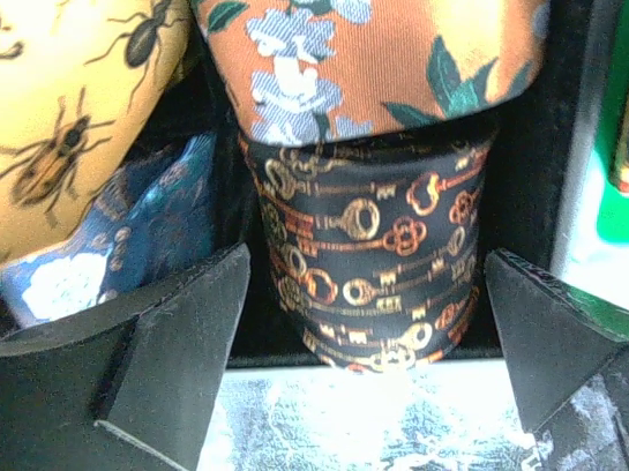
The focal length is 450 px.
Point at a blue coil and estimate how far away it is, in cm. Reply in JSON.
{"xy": [125, 229], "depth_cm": 11.3}
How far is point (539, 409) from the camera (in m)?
0.104
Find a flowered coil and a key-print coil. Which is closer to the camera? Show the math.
Flowered coil: pixel (357, 21), depth: about 8.0 cm
Key-print coil: pixel (368, 252), depth: about 11.3 cm
Comparison: 8.0 < 11.3
Closer: flowered coil
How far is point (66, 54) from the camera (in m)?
0.078
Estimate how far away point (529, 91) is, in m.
0.109
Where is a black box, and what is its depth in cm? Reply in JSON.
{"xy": [576, 90], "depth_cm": 9.5}
